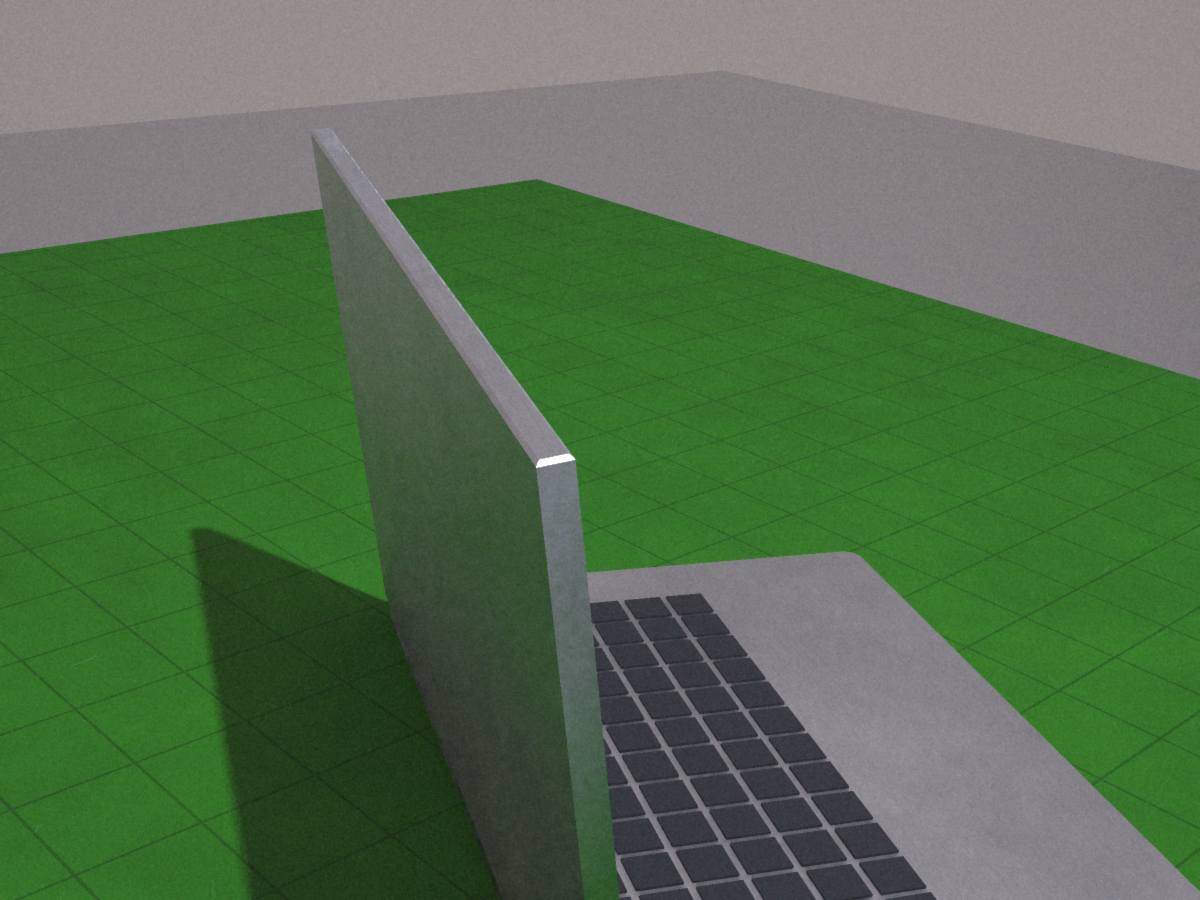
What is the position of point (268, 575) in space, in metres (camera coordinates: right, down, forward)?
(-0.148, 0.056, 0.705)

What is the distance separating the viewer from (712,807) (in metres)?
0.54

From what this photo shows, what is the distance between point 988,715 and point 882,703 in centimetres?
4.1

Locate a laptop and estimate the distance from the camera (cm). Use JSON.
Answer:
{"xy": [700, 666], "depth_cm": 62.8}

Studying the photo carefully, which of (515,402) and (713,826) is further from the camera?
(713,826)

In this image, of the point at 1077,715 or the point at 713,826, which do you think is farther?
the point at 1077,715

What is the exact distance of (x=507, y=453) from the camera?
13.12 inches

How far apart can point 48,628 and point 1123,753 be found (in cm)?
43.4

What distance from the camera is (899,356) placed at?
1056mm

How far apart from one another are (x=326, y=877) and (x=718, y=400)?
1.640ft

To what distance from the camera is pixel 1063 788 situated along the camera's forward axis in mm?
565

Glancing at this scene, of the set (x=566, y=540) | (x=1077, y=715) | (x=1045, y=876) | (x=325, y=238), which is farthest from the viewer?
(x=325, y=238)

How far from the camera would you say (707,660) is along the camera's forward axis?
63.4 centimetres

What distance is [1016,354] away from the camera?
3.531ft

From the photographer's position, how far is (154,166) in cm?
423.3

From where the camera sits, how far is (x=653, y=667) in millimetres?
627

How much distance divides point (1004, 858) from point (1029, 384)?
0.55m

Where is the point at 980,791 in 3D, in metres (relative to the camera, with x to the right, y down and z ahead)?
(0.135, 0.121, 0.560)
